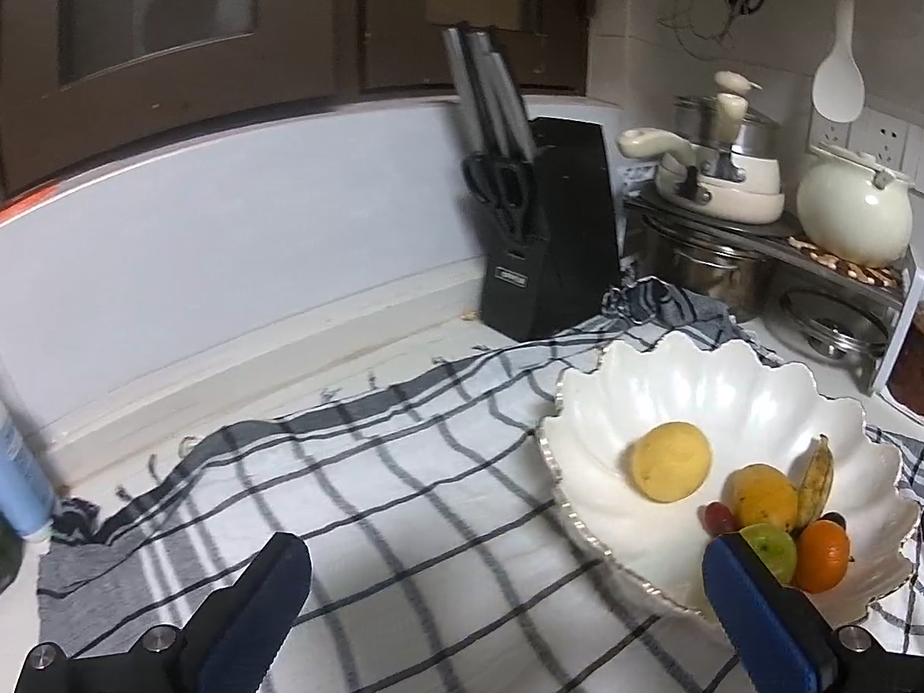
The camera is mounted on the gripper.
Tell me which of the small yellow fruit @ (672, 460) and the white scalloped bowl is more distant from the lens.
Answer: white scalloped bowl
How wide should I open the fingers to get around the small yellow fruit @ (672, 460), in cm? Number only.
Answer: 5.9
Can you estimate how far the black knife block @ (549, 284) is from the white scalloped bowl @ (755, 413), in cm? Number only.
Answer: 24.1
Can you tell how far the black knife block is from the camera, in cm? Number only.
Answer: 49.1
